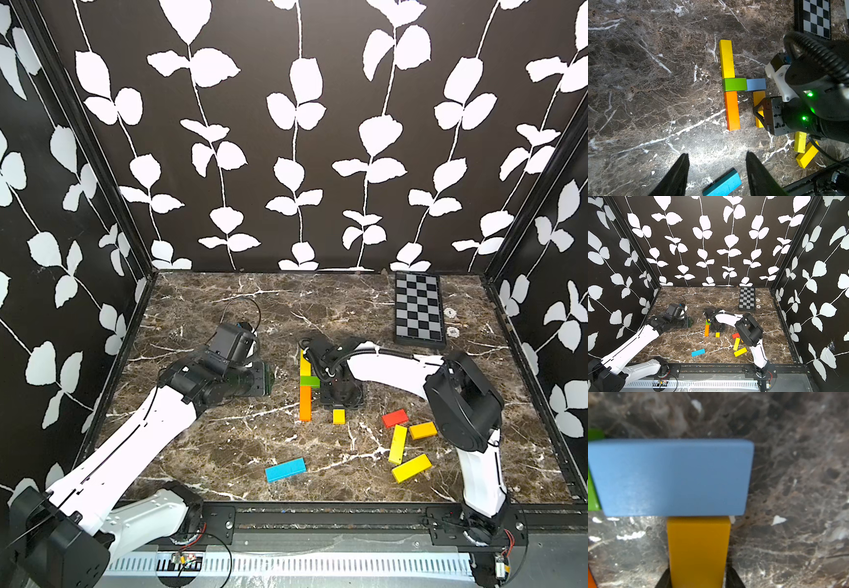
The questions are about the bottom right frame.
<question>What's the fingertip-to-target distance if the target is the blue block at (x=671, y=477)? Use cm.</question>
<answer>7.1</answer>
